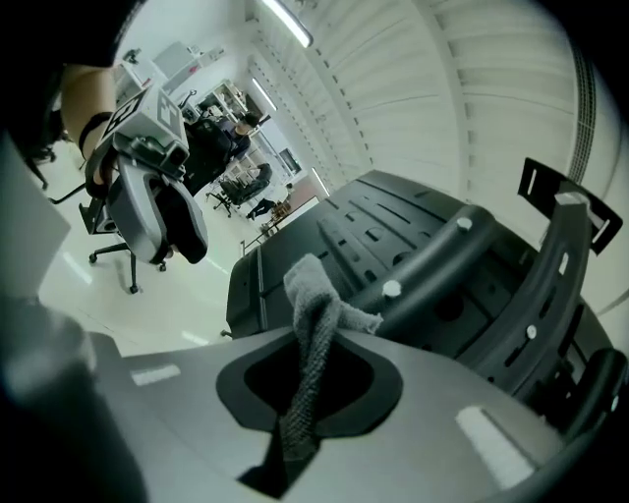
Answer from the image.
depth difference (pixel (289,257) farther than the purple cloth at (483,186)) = Can't see any purple cloth.
